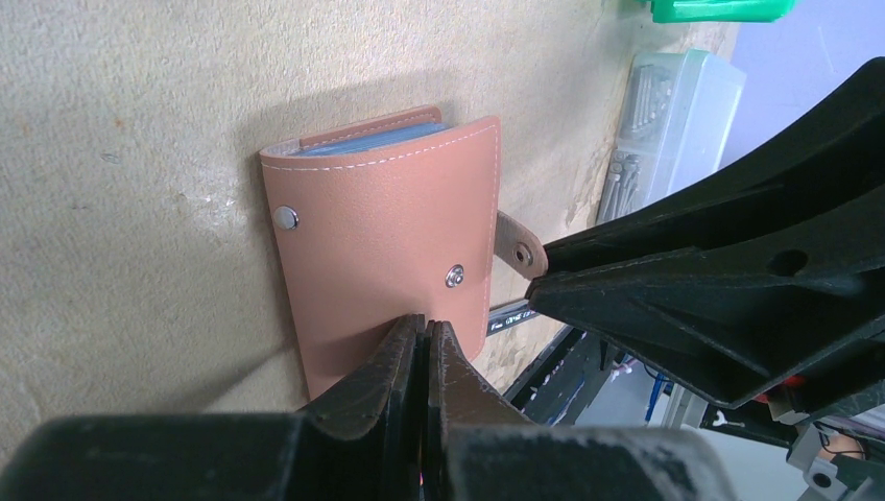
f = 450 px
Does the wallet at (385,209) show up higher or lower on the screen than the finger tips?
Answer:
Higher.
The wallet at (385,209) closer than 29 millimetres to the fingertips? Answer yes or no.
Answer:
No.
